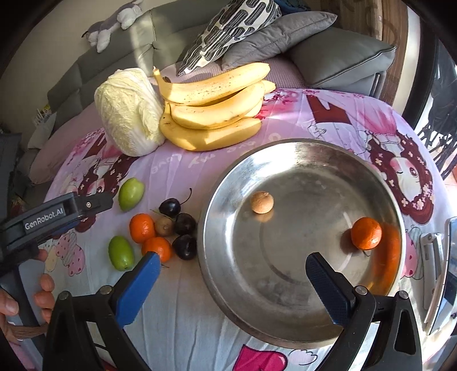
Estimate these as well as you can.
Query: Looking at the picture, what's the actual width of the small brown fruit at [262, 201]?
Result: 2.6 cm
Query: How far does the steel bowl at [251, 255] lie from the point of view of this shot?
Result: 18.3 cm
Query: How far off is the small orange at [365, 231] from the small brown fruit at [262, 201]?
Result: 12.0 cm
